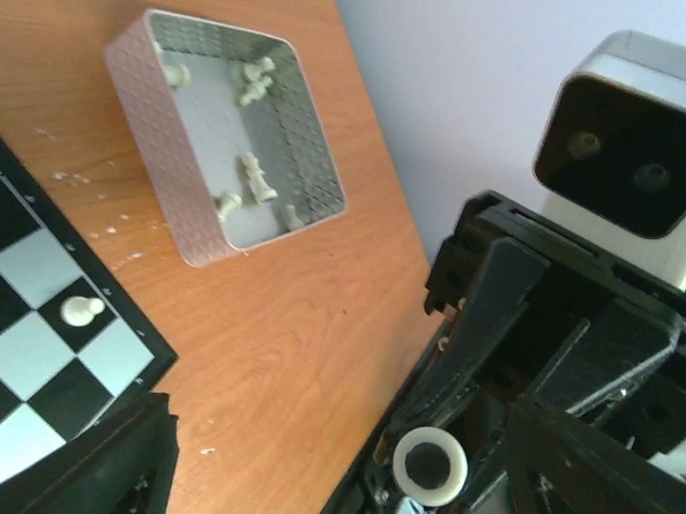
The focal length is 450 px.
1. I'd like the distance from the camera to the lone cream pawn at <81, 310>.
approx. 9.2 inches
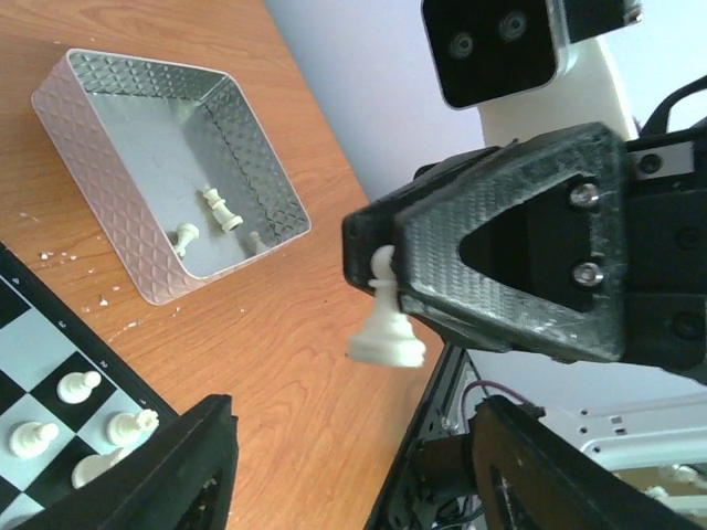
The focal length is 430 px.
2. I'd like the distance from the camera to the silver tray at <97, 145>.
approx. 10.7 inches
